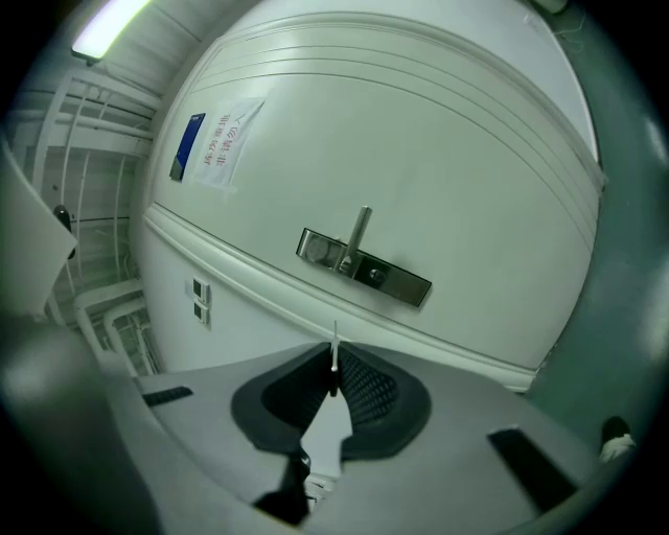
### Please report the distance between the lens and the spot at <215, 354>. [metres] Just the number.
0.568

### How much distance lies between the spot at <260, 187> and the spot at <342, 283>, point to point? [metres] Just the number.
0.338

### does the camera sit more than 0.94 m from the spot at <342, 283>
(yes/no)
No

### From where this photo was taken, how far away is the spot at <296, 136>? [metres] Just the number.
0.334

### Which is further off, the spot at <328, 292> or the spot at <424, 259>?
spot at <328, 292>

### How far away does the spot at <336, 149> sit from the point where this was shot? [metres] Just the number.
0.326

